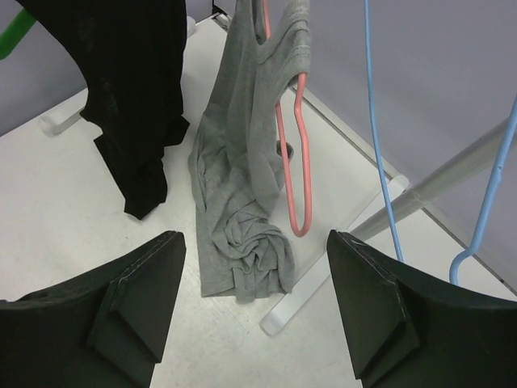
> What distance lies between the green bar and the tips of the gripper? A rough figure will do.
23 cm
